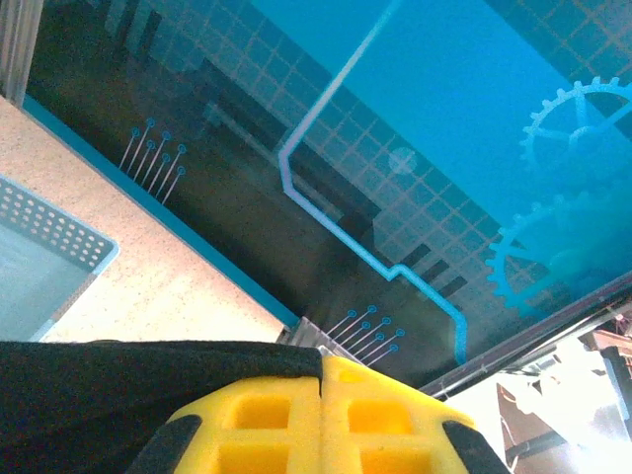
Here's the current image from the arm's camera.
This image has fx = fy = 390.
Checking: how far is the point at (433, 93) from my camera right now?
53.4 centimeters
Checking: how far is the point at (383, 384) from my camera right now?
7.4 centimeters
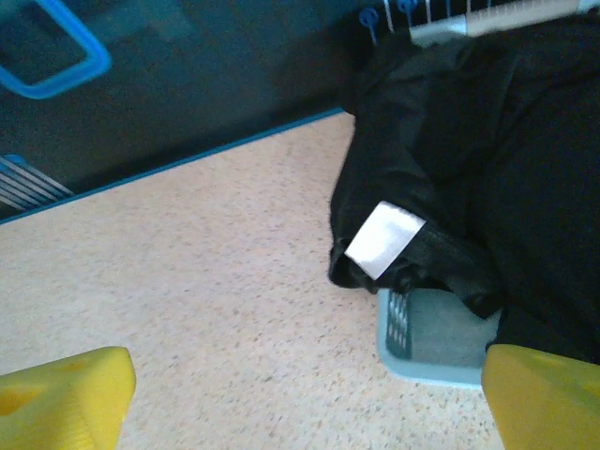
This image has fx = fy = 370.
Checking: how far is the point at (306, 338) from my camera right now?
32.8 centimeters
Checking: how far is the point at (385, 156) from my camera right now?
25.7 centimeters
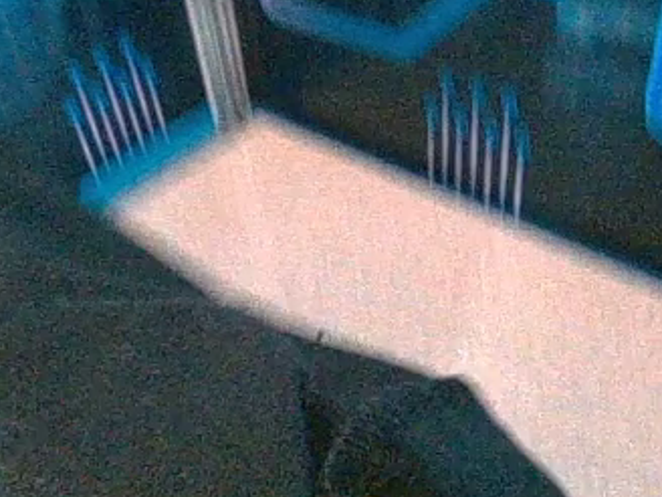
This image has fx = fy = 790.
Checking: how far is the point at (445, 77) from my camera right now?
80.1 centimeters
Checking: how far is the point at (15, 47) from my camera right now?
81.9 centimeters
